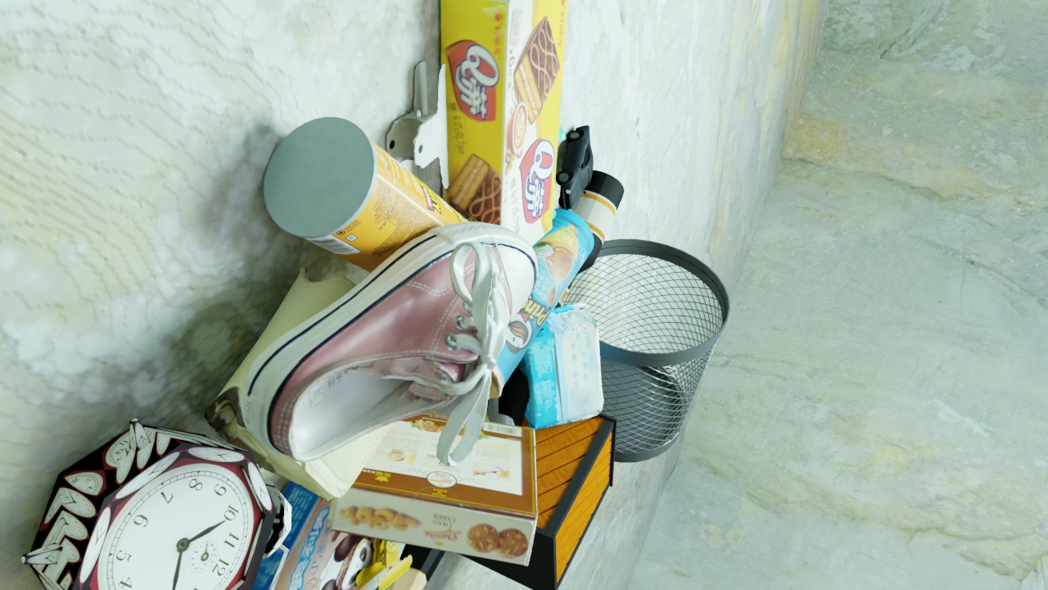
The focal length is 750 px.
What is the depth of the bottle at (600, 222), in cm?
90.8
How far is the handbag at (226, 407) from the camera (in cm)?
49.2
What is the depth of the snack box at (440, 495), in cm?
58.3
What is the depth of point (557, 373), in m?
0.827
